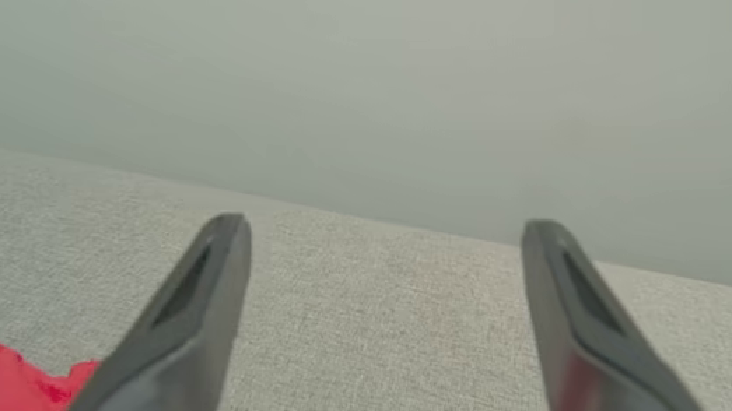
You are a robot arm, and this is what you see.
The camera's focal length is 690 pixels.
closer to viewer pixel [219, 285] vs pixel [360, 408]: pixel [219, 285]
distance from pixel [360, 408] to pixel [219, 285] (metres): 0.218
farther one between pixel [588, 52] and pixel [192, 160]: pixel [192, 160]
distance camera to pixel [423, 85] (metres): 0.629
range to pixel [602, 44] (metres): 0.573
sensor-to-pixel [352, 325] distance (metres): 0.349
